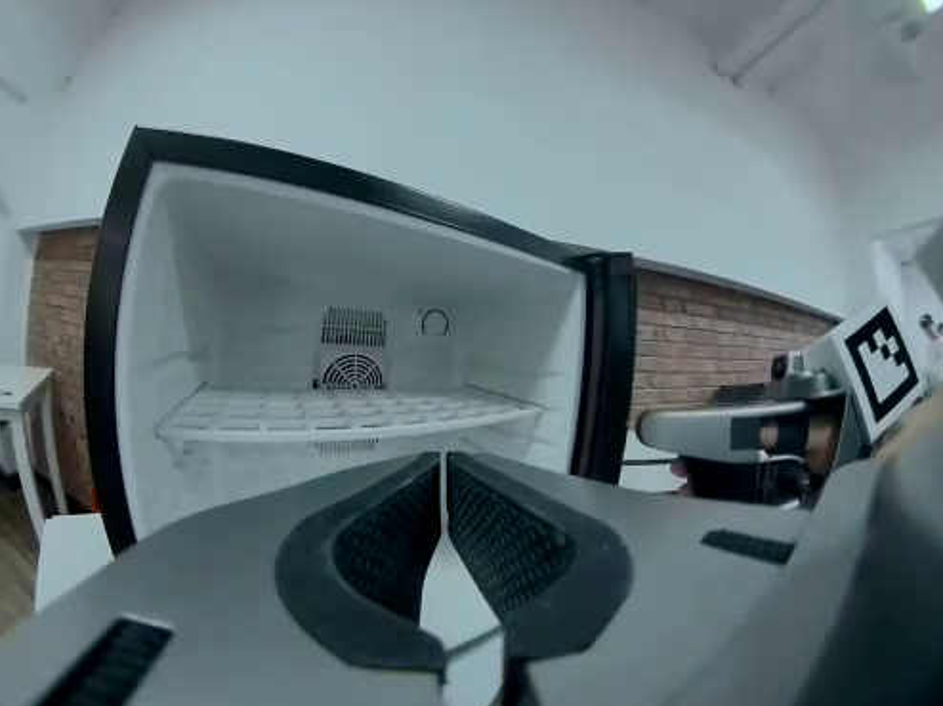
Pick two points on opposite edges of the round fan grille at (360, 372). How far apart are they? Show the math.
Actual size ≈ 7.0 cm
Opposite edges: (327, 372), (380, 372)
Size in pixels = 380 - 327 = 53 px
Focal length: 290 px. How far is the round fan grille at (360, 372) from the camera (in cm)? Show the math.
Distance = focal length · actual size / size in pixels = 290 · 7.0 / 53 = 38.3 cm
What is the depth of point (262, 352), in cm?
31.6
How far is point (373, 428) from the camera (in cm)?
21.1
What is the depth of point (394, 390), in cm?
38.6
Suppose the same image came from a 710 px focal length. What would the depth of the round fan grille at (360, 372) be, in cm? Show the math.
Distance = focal length · actual size / size in pixels = 710 · 7.0 / 53 = 93.8 cm
